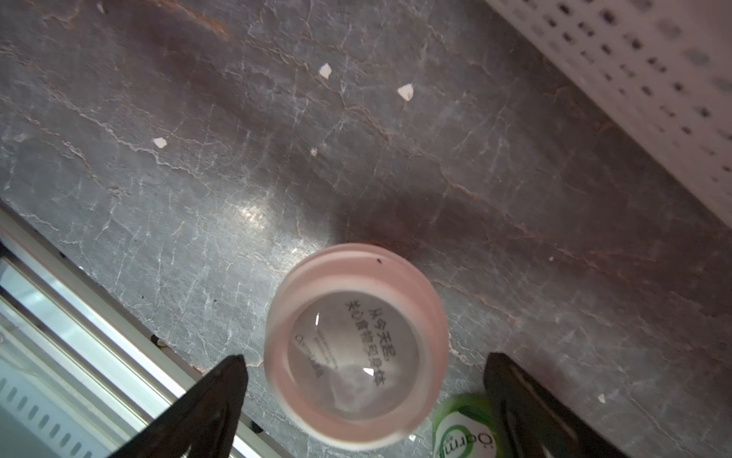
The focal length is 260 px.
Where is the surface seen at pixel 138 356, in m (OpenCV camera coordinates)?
(-0.170, 0.094, 0.195)

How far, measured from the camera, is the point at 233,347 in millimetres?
185

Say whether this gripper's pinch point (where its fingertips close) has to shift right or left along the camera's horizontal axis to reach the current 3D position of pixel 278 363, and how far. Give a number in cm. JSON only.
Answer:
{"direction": "left", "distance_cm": 3.1}

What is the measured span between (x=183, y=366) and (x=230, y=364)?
151mm

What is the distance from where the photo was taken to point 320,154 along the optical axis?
0.518 ft

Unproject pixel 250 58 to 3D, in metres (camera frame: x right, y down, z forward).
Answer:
(-0.066, -0.092, 0.153)

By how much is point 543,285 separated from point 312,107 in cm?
17.3

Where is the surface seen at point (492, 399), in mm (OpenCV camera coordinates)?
(45, 57, 89)

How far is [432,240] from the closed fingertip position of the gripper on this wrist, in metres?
0.088

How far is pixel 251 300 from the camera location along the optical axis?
17.8 cm

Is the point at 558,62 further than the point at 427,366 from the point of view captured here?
Yes

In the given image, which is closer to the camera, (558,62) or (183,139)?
(558,62)

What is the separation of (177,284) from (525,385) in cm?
20.8

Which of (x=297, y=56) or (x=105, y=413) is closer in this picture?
(x=297, y=56)

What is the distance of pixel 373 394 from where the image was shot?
0.103 m

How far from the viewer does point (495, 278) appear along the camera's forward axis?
0.524 ft

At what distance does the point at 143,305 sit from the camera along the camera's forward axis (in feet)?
0.614

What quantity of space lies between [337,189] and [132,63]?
0.484 feet

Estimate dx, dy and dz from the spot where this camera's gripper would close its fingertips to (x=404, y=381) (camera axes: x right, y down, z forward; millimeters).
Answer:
(16, 5, 2)

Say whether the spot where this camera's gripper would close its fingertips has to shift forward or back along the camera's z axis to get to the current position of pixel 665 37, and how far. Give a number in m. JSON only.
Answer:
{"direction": "back", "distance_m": 0.023}

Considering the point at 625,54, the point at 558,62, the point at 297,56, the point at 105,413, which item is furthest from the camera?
the point at 105,413

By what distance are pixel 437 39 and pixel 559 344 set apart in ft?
0.613

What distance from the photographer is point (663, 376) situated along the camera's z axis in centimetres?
15.9

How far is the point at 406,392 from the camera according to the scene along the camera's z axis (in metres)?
0.096

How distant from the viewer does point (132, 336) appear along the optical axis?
0.644 feet

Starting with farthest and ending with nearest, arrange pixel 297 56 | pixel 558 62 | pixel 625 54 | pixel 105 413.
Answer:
1. pixel 105 413
2. pixel 297 56
3. pixel 558 62
4. pixel 625 54
